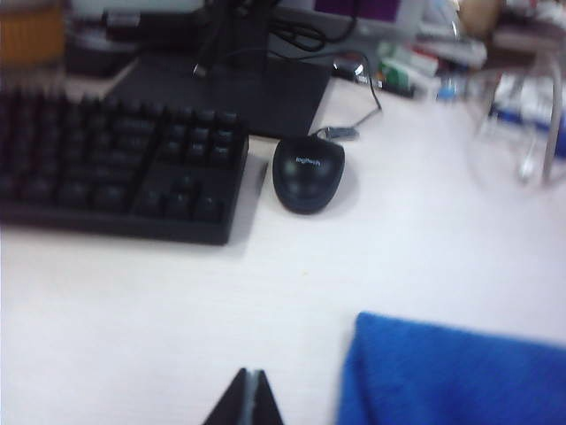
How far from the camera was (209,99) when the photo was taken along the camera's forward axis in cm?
45.6

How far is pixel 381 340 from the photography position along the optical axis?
0.221 m

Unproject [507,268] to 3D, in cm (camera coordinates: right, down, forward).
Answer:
(16.2, 4.1, 30.3)

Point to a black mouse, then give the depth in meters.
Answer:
(309,173), 0.323 meters

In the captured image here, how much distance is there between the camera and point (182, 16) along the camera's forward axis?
1.743 ft

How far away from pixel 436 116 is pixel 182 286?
0.393m

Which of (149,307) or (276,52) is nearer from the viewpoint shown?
(149,307)

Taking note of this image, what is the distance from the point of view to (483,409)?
7.75 inches

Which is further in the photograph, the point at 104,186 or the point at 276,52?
the point at 276,52

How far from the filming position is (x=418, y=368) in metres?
0.211

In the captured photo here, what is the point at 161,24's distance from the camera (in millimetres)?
530

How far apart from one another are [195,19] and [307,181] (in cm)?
34.3

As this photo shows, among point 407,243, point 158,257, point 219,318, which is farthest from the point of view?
point 407,243

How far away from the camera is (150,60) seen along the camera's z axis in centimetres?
52.1

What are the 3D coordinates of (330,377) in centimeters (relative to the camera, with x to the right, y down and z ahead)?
(2.2, 9.0, 22.1)

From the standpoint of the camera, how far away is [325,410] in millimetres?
207

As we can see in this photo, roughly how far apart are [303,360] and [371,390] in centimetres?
4.4

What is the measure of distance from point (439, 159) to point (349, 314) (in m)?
0.238
